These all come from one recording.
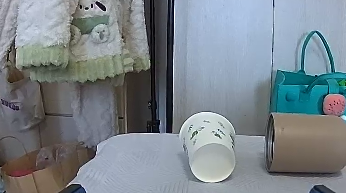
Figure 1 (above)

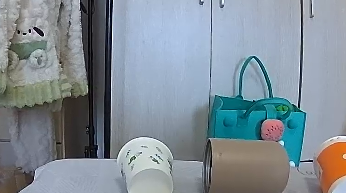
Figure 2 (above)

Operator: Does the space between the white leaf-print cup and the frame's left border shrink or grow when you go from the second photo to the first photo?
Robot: Grow.
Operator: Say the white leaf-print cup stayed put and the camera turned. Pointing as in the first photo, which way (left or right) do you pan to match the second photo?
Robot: Right.
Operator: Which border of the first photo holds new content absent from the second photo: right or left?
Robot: Left.
